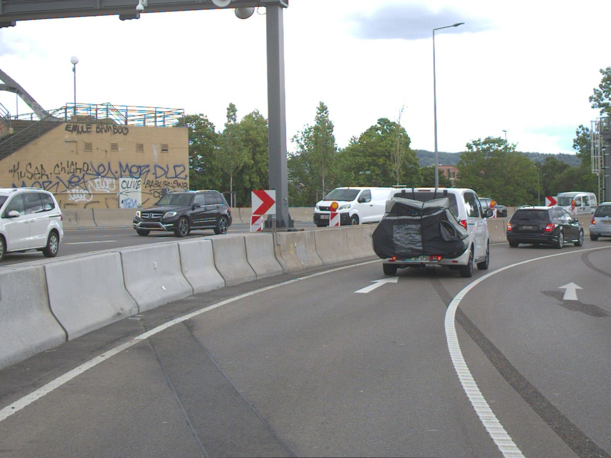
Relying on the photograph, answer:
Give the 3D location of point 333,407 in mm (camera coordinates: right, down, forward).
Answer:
(218, 1350, 9978)

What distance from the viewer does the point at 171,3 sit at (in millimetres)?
30348

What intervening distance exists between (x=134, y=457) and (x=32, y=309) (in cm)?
548

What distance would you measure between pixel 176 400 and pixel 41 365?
2438 millimetres

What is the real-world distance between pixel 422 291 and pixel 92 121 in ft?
122

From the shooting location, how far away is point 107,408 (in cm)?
994

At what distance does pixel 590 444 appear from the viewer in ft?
28.2

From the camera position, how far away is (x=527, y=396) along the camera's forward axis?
10.7 meters

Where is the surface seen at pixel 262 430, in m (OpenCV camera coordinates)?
(-0.29, 1.37, 8.98)

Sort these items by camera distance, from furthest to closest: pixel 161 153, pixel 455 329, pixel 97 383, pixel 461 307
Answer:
pixel 161 153, pixel 461 307, pixel 455 329, pixel 97 383

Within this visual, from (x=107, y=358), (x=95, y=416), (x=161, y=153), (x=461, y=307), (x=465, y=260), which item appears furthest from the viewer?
(x=161, y=153)

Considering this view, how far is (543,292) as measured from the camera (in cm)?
2362

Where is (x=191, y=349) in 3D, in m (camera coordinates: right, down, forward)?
(-1.20, 1.26, 13.84)

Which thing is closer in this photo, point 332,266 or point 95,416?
point 95,416

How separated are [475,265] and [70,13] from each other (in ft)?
38.5

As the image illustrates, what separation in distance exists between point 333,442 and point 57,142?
1959 inches

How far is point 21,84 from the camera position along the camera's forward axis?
240 feet

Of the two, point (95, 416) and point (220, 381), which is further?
point (220, 381)

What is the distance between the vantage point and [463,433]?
890 centimetres

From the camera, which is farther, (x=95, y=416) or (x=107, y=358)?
(x=107, y=358)

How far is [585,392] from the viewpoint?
36.2 feet

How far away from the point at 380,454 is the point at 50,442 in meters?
2.14

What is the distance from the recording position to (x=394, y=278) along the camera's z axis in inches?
1034
